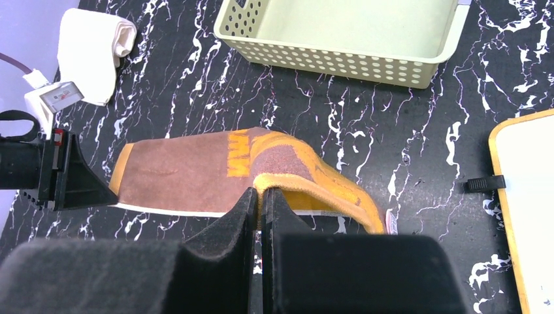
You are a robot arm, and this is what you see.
> For this image, determine the depth of the point at (138, 101).
0.533 m
> which is nearer, the point at (227, 139) or the point at (442, 93)
the point at (442, 93)
> How far into the scene is the point at (463, 229), counting from the camera?
0.308 m
